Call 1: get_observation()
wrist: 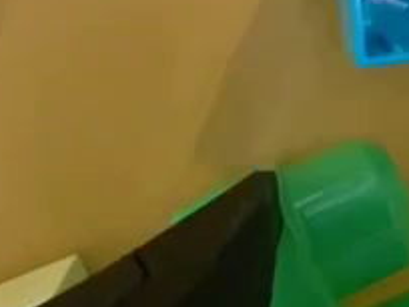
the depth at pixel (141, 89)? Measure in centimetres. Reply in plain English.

Somewhere near 14.1 centimeters.

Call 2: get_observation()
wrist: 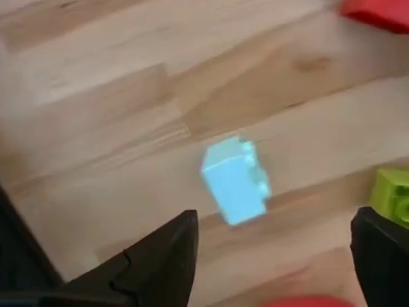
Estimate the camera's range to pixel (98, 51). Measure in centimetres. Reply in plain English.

17.0 centimeters from the camera.

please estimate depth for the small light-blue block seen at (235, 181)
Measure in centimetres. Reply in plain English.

Depth: 15.5 centimeters.

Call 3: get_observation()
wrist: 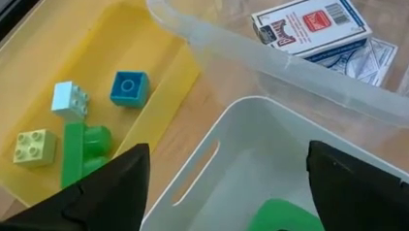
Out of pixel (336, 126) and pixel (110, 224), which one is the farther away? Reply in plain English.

Pixel (336, 126) is the farther one.

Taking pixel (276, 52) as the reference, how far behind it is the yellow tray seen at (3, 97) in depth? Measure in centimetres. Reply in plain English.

Something like 16.9 centimeters.

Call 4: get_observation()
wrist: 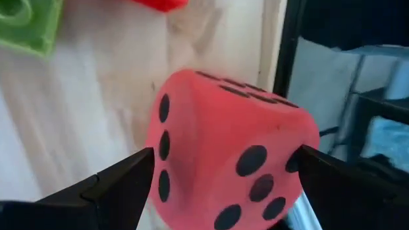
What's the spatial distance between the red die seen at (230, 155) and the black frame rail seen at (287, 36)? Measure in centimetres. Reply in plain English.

That's roughly 13.7 centimeters.

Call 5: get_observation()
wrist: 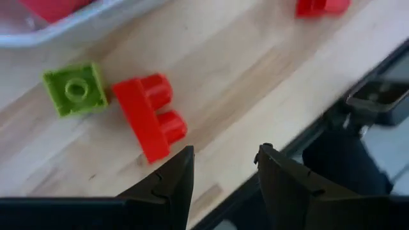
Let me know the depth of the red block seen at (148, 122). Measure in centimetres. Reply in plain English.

It's about 14.6 centimeters away.

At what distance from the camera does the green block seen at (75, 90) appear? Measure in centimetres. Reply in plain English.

Somewhere near 14.0 centimeters.

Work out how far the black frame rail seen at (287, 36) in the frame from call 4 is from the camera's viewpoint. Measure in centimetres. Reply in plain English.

About 17.8 centimeters from the camera.

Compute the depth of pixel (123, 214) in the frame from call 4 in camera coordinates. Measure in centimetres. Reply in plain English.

Looks like 7.4 centimeters.

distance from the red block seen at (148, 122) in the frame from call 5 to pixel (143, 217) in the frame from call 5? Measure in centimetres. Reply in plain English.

Approximately 10.9 centimeters.

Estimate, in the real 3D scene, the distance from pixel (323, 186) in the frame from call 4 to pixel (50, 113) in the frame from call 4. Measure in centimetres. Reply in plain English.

About 14.4 centimeters apart.

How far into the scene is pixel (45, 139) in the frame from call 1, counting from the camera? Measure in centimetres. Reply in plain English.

Depth: 14.6 centimeters.

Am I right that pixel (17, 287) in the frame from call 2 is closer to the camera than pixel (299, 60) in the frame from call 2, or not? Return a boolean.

false

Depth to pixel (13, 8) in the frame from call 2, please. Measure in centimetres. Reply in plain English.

Pixel (13, 8) in the frame from call 2 sits about 16.8 centimeters away.

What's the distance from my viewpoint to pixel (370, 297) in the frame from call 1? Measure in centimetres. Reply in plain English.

That's 14.4 centimeters.

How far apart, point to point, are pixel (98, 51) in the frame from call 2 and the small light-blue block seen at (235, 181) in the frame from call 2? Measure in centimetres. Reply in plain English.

~9.2 centimeters

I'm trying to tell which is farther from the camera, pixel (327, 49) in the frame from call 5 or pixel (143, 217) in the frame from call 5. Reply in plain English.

Pixel (327, 49) in the frame from call 5 is further away.

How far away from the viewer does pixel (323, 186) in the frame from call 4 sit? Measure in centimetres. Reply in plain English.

8.3 centimeters or so.

